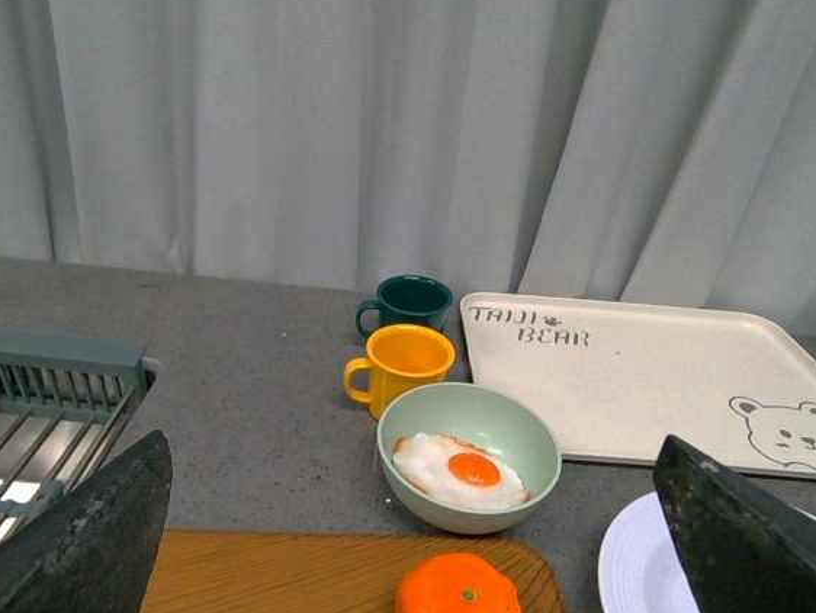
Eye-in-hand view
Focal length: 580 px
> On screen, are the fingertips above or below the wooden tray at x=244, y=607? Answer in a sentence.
The fingertips appear above the wooden tray at x=244, y=607 in the picture.
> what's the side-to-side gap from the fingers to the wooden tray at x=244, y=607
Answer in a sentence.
My estimate is 3.1 inches to the left.
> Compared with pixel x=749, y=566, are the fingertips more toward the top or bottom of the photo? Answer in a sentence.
The fingertips are nearer the top of the photo than pixel x=749, y=566.
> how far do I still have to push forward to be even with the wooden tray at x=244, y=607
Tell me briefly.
Approx. 5.8 inches.
